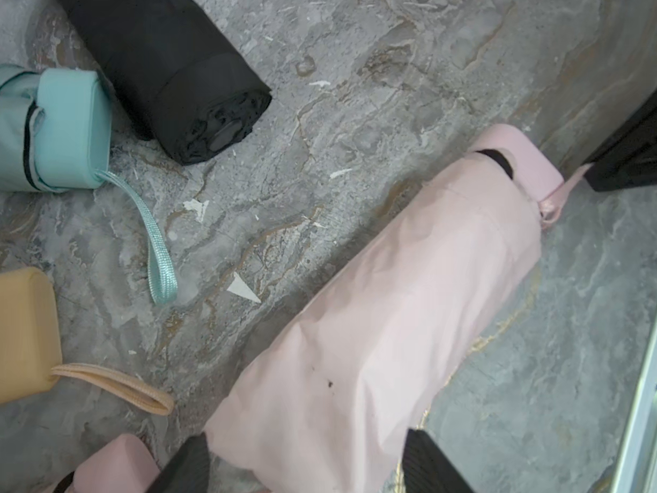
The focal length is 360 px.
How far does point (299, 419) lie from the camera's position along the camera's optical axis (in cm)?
14.1

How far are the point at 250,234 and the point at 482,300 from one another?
0.392 ft

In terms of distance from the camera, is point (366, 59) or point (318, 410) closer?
point (318, 410)

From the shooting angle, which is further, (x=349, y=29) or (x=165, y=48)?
(x=349, y=29)

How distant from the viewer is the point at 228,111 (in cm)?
17.3

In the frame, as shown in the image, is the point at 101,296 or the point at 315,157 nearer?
the point at 101,296

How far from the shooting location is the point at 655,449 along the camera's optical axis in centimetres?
21.2

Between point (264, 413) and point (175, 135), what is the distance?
12.1 centimetres

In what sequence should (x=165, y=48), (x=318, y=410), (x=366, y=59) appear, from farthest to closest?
(x=366, y=59), (x=165, y=48), (x=318, y=410)

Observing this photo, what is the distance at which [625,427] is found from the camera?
0.694 feet

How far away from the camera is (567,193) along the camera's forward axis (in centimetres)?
21.0

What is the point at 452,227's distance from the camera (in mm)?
171

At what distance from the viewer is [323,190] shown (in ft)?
0.676

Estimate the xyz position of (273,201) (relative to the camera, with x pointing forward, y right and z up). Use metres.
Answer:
(0.200, -0.032, 0.023)

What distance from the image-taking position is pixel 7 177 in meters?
0.154

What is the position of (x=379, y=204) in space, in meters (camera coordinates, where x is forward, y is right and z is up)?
(0.210, 0.028, 0.022)

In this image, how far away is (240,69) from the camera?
0.572 feet

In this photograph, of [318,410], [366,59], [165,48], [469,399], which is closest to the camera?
[318,410]

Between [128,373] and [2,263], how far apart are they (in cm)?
8.3

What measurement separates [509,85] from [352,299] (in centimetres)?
18.0

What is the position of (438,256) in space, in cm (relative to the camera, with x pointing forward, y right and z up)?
(16.5, 4.9, -0.4)

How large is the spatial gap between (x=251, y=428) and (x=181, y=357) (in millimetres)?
60

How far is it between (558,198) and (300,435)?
6.97 inches
